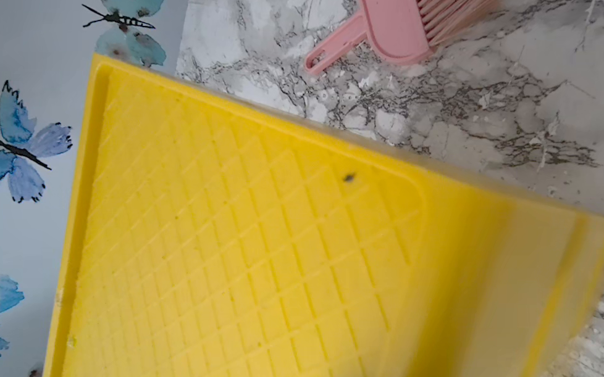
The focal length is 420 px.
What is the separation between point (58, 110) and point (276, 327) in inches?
24.00

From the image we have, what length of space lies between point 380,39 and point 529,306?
0.990 feet

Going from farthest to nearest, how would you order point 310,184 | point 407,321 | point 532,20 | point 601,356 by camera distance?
1. point 532,20
2. point 601,356
3. point 310,184
4. point 407,321

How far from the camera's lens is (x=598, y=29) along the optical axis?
0.797 feet

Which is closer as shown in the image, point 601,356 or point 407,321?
point 407,321

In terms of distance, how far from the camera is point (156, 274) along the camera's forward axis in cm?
15.6

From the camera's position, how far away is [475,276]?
74 mm

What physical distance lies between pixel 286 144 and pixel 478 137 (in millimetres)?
232

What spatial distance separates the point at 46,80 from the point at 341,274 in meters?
0.62

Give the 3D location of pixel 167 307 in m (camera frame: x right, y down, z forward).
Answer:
(-0.044, 0.038, 0.149)

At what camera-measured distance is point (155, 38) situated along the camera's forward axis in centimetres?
67.2

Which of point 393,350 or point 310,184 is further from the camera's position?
point 310,184

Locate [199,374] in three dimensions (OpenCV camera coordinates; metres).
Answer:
(-0.030, 0.054, 0.133)

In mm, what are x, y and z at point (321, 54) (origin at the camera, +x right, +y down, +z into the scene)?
(23, -122, 421)

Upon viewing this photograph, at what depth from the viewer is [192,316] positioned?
138 millimetres

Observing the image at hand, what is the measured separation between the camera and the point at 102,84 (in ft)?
0.63

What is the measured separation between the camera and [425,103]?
33.2 cm

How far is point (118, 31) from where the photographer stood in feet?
2.11

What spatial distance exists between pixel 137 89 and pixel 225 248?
3.06 inches

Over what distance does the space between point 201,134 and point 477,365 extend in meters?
0.10

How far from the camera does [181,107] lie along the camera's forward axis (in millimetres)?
148

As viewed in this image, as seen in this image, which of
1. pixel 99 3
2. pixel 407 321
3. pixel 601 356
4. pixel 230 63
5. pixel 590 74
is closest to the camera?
pixel 407 321

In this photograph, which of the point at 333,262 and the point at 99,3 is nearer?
the point at 333,262
